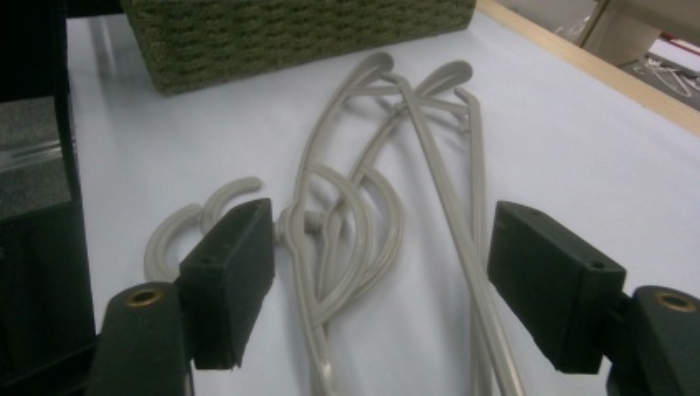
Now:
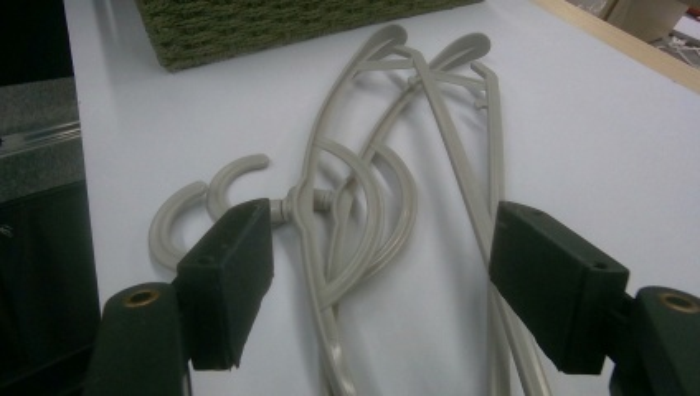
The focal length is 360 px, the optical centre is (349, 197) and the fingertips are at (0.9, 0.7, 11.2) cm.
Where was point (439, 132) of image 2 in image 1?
[424, 154]
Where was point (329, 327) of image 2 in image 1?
[320, 346]
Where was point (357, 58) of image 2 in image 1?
[346, 84]
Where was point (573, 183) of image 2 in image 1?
[550, 203]
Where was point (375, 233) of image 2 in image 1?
[364, 252]
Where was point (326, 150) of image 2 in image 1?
[316, 174]
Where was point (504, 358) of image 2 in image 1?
[485, 371]
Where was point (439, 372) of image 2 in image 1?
[425, 386]
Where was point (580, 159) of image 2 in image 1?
[556, 180]
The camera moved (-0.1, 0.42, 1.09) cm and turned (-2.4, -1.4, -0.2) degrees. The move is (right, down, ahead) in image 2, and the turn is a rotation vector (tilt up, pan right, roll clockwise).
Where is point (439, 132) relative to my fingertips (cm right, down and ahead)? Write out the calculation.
In image 1: (424, 154)
Lens distortion: small
Corrected for the turn = (424, 154) rotated by (2.4, 1.4, 0.2) degrees = (434, 139)
Disparity in y = 139 - 132 = 7 px, too small to triangulate
Depth ≈ 27.0 cm
Right of the camera = (x - centre x) * depth / focal length = (439 - 349) * 27.0 / 360 = 6.8 cm
Down from the camera = (y - centre y) * depth / focal length = (132 - 197) * 27.0 / 360 = -4.9 cm
From the fingertips = (right, down, depth) - fingertips = (6.8, -4.9, 27.0) - (0.9, 0.7, 11.2) = (5.9, -5.6, 15.8) cm
Would the fingertips close on that exact spot? no
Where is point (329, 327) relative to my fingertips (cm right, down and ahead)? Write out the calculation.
In image 1: (320, 346)
Lens distortion: small
Corrected for the turn = (320, 346) rotated by (2.4, 1.4, 0.2) degrees = (329, 328)
Disparity in y = 328 - 327 = 1 px, too small to triangulate
Depth ≈ 18.3 cm
Right of the camera = (x - centre x) * depth / focal length = (329 - 349) * 18.3 / 360 = -1.0 cm
Down from the camera = (y - centre y) * depth / focal length = (327 - 197) * 18.3 / 360 = 6.6 cm
From the fingertips = (right, down, depth) - fingertips = (-1.0, 6.6, 18.3) - (0.9, 0.7, 11.2) = (-1.9, 5.9, 7.1) cm
Would the fingertips close on that exact spot? no
